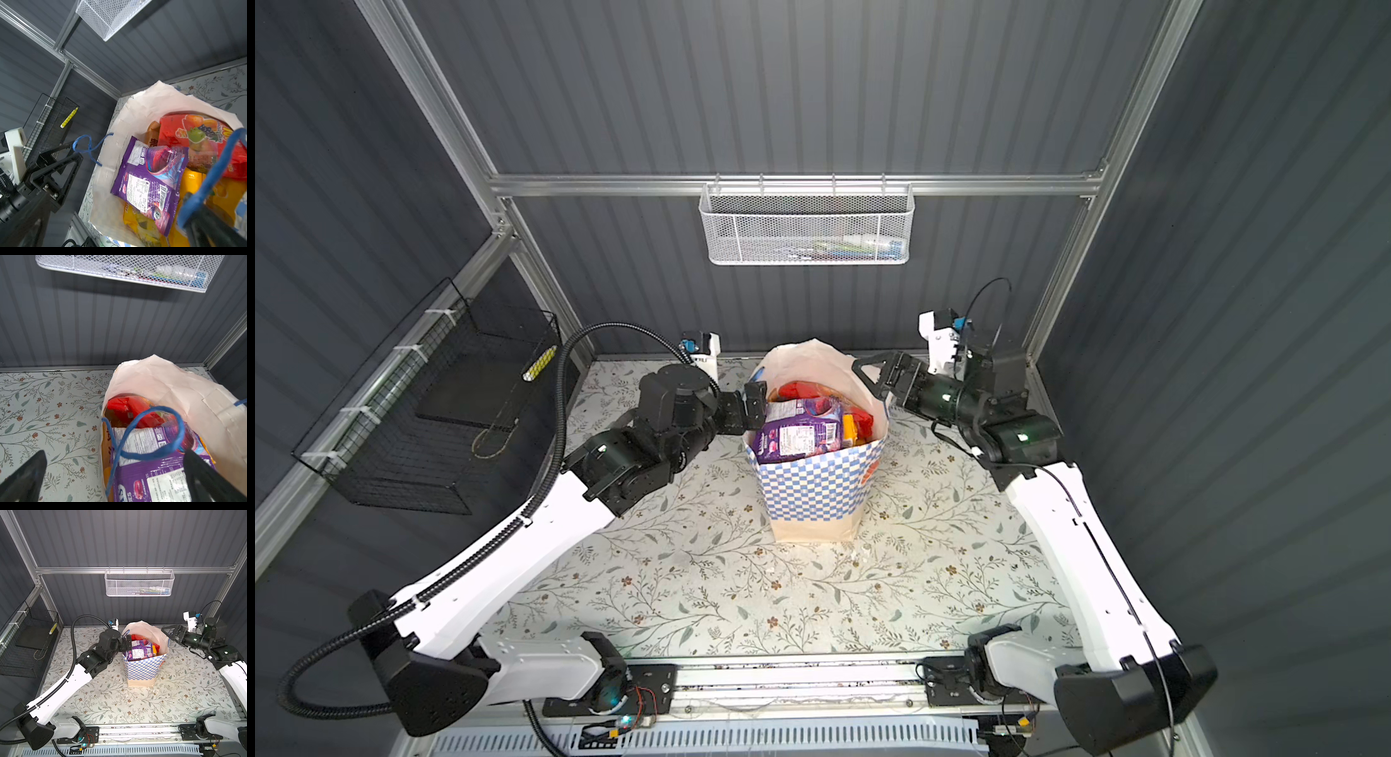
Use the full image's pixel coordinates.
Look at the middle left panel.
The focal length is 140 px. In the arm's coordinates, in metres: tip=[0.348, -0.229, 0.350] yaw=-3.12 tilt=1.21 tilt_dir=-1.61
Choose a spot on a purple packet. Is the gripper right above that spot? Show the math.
Purple packet: at (152, 473)
Spot straight below the gripper: (90, 499)
Error right in the image ≈ 0.069 m
Error up in the image ≈ 0.011 m
Image right, in the arm's axes = (cos(yaw), sin(yaw)) = (cos(-3.12), sin(-3.12)) = (-1.000, -0.022)
Image up, in the arm's axes = (-sin(yaw), cos(yaw)) = (0.022, -1.000)
Move = error right · image right + error up · image up = 0.069 · (-1.000, -0.022) + 0.011 · (0.022, -1.000) = (-0.069, -0.013) m
Target = tip + move = (0.348, -0.229) + (-0.069, -0.013) = (0.279, -0.242) m
Distance to move = √((-0.069)² + (-0.013)²) = 0.070 m
Lined up (within 0.02 m)? 0.070 ≥ 0.02, so no
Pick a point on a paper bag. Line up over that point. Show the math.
Paper bag: at (173, 387)
Spot straight below the gripper: (90, 499)
Error right in the image ≈ 0.146 m
Error up in the image ≈ 0.158 m
Image right, in the arm's axes = (cos(yaw), sin(yaw)) = (cos(-3.12), sin(-3.12)) = (-1.000, -0.022)
Image up, in the arm's axes = (-sin(yaw), cos(yaw)) = (0.022, -1.000)
Move = error right · image right + error up · image up = 0.146 · (-1.000, -0.022) + 0.158 · (0.022, -1.000) = (-0.143, -0.161) m
Target = tip + move = (0.348, -0.229) + (-0.143, -0.161) = (0.205, -0.390) m
Distance to move = √((-0.143)² + (-0.161)²) = 0.215 m
Lined up to begin with (within 0.02 m)? 0.215 ≥ 0.02, so no
